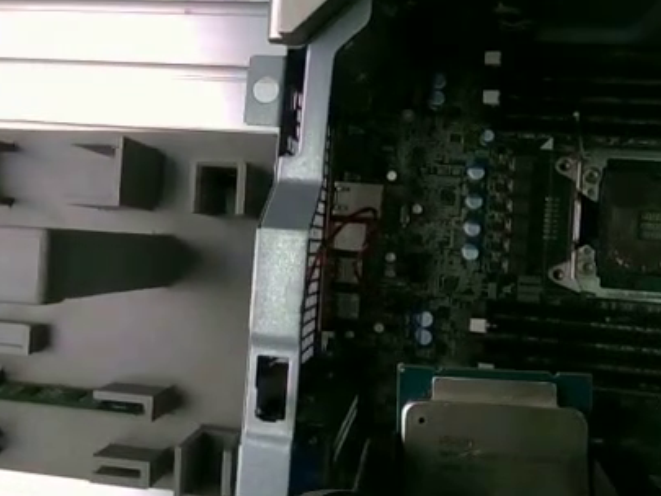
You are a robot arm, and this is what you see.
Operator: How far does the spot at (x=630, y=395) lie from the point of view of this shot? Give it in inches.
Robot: 12.3 in
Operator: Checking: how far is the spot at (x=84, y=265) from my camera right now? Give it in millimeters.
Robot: 262 mm
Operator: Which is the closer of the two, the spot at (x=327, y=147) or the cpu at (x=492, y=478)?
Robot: The cpu at (x=492, y=478)
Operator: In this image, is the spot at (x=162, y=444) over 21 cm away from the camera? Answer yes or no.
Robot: Yes
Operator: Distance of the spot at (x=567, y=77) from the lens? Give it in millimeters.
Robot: 315 mm
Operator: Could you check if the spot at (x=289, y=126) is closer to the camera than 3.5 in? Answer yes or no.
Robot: No
